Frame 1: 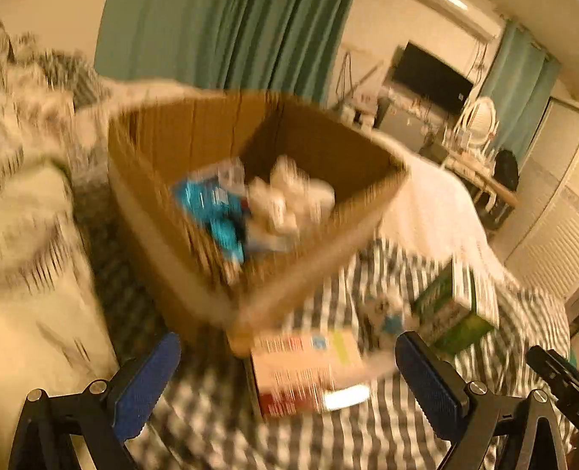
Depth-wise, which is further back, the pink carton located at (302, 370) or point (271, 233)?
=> point (271, 233)
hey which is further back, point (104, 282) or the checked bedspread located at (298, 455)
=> point (104, 282)
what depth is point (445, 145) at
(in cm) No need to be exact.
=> 193cm
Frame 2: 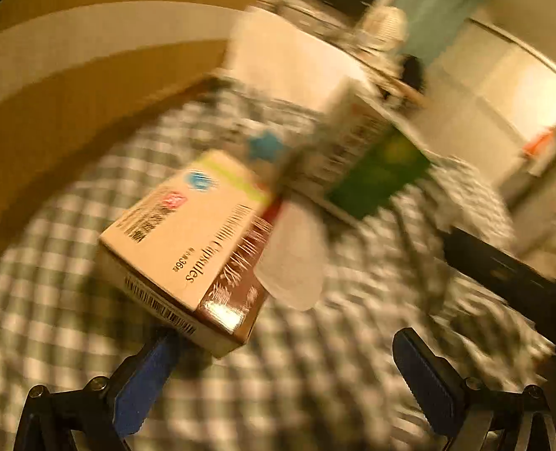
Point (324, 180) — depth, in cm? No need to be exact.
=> 20cm
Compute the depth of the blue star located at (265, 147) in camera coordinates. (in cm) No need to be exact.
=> 18cm
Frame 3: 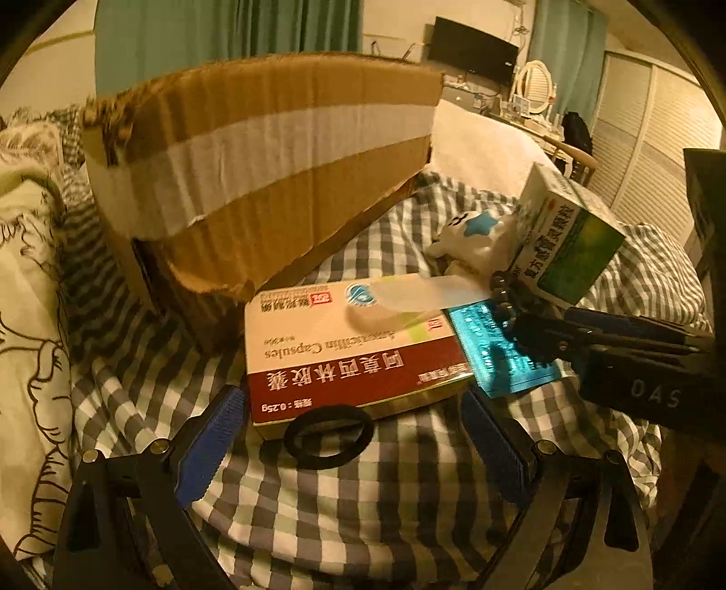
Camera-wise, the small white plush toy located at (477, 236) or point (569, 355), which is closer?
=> point (569, 355)
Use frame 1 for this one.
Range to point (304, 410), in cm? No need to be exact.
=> 17cm
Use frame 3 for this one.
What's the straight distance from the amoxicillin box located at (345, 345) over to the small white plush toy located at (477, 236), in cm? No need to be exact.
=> 12cm
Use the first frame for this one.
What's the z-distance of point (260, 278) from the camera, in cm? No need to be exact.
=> 12cm
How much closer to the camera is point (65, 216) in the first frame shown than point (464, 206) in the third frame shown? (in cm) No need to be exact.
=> 11cm
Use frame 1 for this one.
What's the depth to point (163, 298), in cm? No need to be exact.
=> 17cm
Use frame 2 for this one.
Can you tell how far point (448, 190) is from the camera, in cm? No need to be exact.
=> 25cm
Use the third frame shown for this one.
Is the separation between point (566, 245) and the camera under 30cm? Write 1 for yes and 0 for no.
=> 1
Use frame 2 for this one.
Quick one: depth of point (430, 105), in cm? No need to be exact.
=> 214cm
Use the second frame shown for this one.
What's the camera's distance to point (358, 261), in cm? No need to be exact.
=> 21cm
